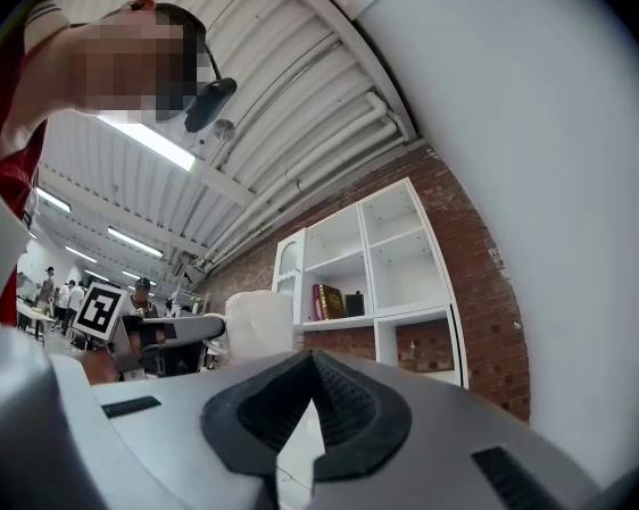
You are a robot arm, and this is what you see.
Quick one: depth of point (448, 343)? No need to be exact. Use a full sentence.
The camera sees point (448, 343) at a depth of 65 cm.
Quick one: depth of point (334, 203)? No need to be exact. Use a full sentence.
The camera sees point (334, 203) at a depth of 163 cm.
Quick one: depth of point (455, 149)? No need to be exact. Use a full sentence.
The camera sees point (455, 149) at a depth of 75 cm.
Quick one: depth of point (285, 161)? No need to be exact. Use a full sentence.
The camera sees point (285, 161) at a depth of 174 cm.
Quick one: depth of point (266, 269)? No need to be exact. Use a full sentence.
The camera sees point (266, 269) at a depth of 196 cm.
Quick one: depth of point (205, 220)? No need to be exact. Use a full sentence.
The camera sees point (205, 220) at a depth of 248 cm.
